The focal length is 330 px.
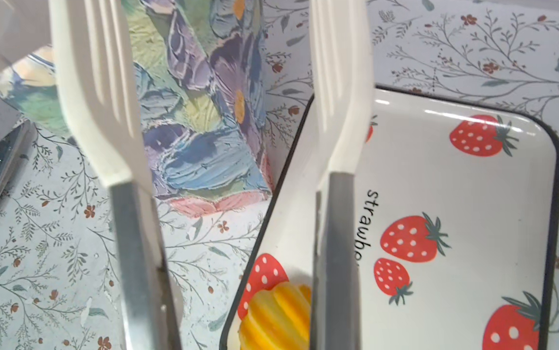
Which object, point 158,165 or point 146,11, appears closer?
point 146,11

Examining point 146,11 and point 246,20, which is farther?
point 246,20

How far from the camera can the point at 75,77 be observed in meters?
0.067

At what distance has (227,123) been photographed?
10.04 inches

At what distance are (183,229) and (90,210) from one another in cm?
14.3

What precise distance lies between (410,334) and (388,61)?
0.310 meters

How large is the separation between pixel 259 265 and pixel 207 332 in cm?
8.8

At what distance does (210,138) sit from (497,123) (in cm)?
32.1

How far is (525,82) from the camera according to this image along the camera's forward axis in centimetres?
40.9

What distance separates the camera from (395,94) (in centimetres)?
41.2

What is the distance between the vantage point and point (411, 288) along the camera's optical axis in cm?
33.6

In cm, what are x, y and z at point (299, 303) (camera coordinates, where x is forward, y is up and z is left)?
(30.7, -11.2, -1.7)

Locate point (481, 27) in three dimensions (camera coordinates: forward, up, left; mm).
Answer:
(448, 178, -258)

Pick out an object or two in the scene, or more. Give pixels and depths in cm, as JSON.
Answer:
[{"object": "strawberry tray", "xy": [483, 205], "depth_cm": 35.8}]

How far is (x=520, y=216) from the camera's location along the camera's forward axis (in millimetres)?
349

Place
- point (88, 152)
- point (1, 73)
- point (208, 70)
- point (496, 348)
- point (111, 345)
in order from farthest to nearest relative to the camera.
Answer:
point (111, 345) > point (496, 348) > point (208, 70) > point (1, 73) > point (88, 152)

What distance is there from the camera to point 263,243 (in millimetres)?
366

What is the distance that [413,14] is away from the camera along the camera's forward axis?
0.473 m
